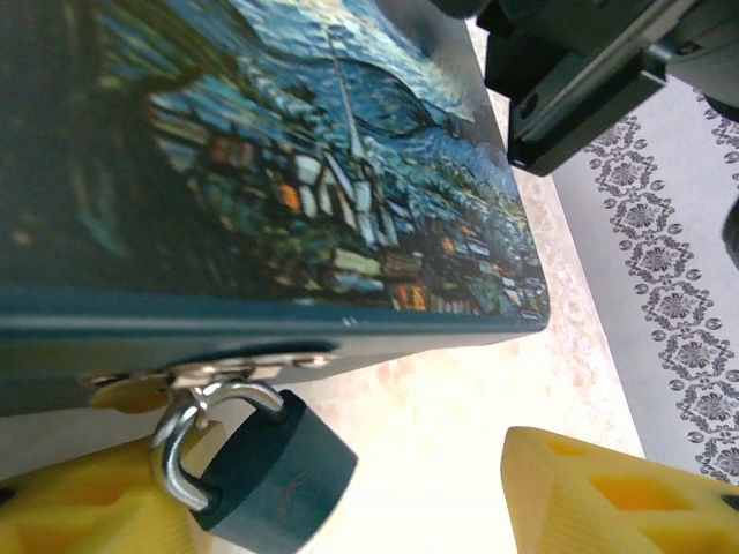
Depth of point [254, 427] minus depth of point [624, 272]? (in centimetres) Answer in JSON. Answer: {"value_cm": -49.3}
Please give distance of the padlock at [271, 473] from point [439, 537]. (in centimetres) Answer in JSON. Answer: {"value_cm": 12.3}
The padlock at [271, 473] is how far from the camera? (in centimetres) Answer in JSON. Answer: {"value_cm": 7.3}
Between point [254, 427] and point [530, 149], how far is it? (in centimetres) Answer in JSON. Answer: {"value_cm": 8.5}
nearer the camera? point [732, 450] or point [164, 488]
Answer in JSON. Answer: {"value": "point [164, 488]"}
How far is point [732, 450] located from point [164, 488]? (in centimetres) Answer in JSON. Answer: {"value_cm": 63.2}
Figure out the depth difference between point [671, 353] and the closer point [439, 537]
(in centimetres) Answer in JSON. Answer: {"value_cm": 36.8}
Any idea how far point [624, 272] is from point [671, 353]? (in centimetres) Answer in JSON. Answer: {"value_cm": 11.0}
